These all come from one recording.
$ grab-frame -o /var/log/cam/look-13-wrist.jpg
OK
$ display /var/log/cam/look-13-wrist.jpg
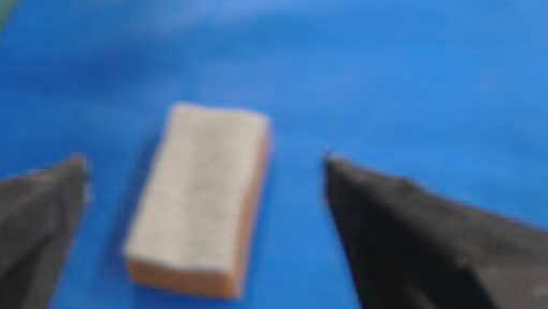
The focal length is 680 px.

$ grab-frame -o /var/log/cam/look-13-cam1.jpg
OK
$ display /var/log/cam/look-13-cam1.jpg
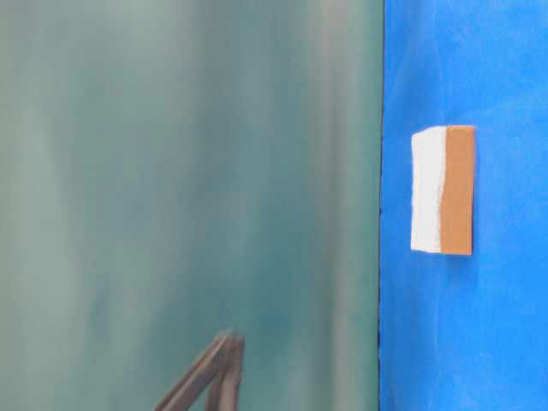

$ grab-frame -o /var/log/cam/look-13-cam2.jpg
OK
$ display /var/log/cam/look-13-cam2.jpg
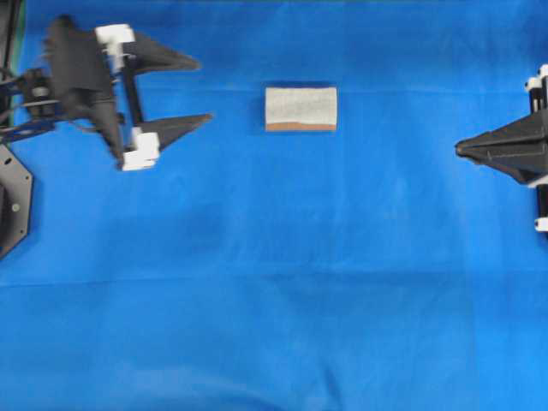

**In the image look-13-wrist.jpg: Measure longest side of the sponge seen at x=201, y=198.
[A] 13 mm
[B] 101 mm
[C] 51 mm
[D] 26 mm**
B

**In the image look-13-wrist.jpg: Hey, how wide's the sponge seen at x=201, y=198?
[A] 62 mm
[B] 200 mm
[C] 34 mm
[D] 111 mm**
A

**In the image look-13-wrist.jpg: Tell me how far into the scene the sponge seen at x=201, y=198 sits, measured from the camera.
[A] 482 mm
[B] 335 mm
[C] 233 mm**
B

